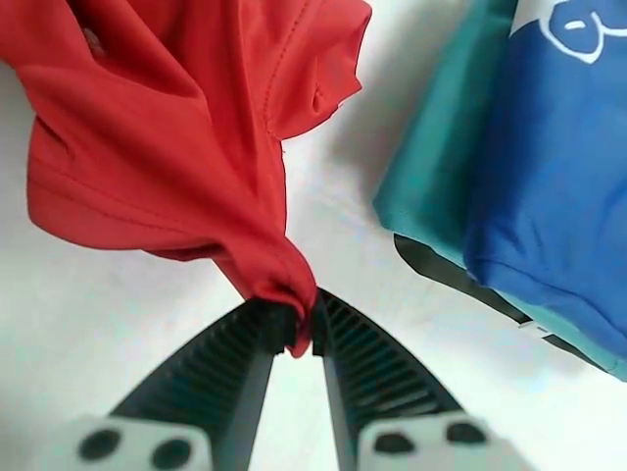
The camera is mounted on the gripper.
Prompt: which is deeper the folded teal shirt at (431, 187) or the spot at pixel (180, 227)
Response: folded teal shirt at (431, 187)

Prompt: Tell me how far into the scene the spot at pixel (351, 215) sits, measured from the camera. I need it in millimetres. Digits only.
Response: 225

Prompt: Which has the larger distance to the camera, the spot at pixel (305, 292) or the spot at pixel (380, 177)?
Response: spot at pixel (380, 177)

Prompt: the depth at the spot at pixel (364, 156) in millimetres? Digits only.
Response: 223

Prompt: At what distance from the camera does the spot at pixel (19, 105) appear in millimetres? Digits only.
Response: 194

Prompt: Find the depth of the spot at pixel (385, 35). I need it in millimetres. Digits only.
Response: 220

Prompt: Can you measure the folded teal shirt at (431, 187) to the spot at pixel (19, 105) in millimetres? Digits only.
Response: 181

